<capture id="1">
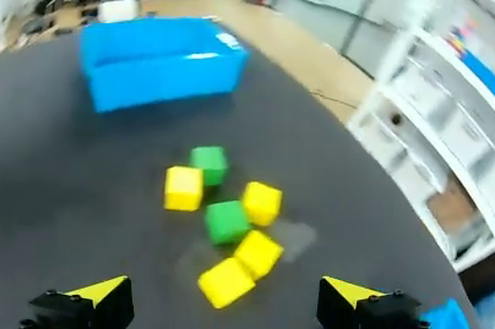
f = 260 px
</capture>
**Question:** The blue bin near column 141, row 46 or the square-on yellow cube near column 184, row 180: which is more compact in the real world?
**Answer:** the square-on yellow cube

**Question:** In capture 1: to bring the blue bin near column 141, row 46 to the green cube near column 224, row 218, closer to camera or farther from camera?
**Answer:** closer

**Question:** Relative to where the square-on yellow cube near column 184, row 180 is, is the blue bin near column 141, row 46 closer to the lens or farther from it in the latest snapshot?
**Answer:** farther

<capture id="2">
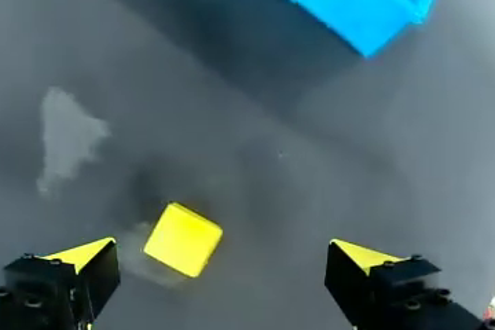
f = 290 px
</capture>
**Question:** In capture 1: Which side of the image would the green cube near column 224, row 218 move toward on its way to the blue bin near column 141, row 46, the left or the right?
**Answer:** left

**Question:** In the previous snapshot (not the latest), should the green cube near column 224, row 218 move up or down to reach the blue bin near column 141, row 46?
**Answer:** up

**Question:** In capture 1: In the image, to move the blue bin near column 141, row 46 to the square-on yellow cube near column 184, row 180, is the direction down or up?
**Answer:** down

